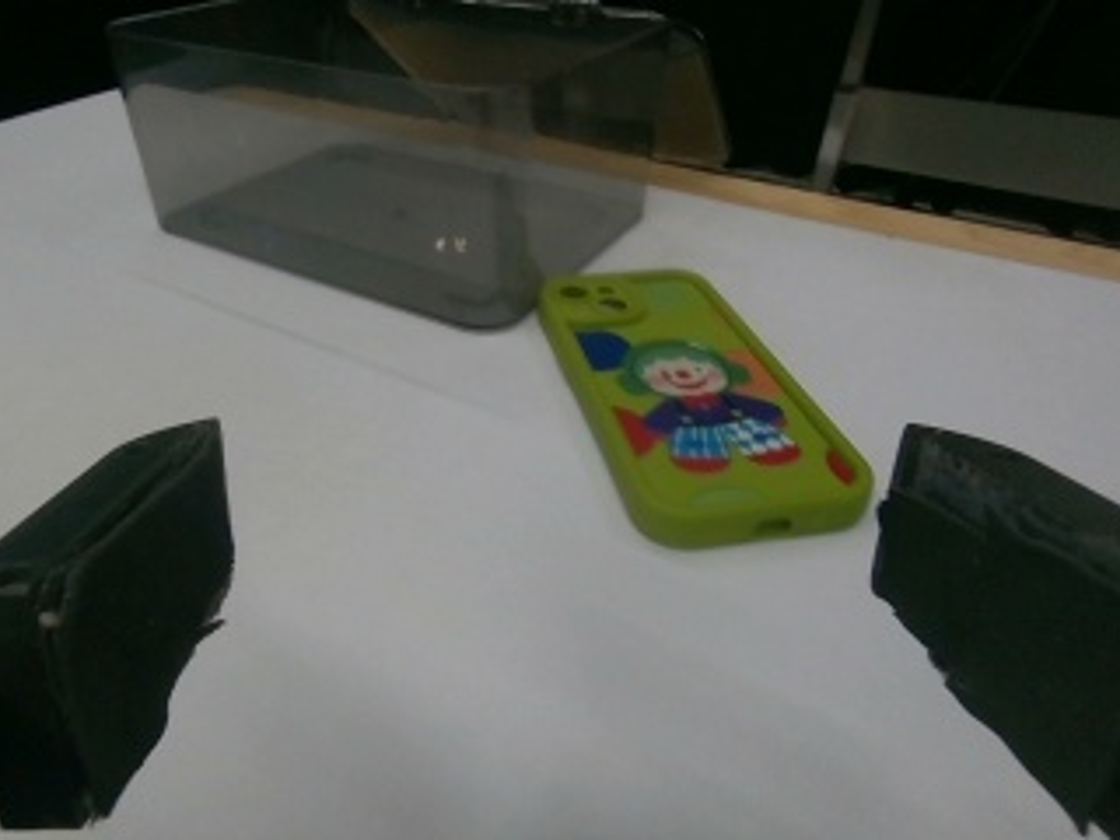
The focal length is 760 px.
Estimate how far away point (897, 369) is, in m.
0.296
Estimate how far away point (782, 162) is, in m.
1.678
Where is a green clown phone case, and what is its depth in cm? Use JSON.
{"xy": [736, 463], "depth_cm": 23.8}
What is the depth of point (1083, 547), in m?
0.064
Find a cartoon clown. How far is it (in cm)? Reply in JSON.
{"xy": [708, 421], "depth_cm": 25.4}
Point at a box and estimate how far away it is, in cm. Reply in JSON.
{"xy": [390, 145], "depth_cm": 28.9}
